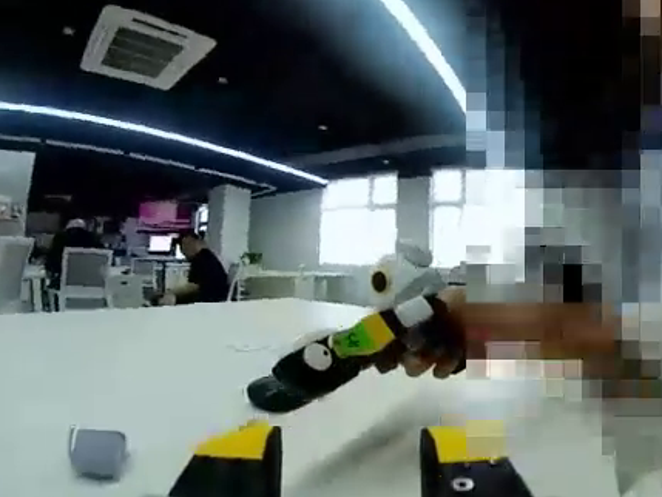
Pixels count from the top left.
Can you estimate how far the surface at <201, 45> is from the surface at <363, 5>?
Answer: I get 3.8ft.
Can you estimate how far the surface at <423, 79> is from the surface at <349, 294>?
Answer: I get 11.2ft.
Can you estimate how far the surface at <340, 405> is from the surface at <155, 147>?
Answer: I get 16.3ft.
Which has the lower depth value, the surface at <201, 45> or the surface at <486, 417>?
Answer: Going with the surface at <486, 417>.
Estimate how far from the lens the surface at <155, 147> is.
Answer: About 13.8ft.
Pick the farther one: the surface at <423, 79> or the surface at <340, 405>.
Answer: The more distant is the surface at <423, 79>.
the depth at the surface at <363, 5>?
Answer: The surface at <363, 5> sits about 5.8ft away.
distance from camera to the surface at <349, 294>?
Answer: That's 16.7ft.
